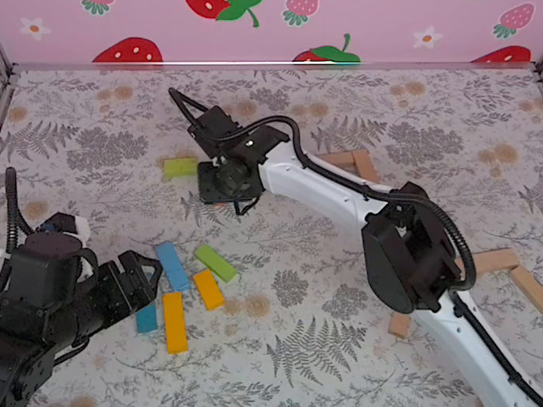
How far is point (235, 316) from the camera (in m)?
0.891
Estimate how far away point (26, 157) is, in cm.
108.4
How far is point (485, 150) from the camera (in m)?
1.101
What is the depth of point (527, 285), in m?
0.916
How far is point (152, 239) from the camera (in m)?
0.976
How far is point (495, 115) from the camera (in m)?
1.155
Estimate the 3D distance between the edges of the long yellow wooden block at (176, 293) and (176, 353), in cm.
8.7
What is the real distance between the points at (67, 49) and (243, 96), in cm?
39.9
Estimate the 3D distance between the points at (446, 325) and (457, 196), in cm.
43.2
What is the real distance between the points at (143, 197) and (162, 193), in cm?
3.4
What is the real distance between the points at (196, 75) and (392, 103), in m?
0.413
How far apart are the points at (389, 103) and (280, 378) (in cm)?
58.7
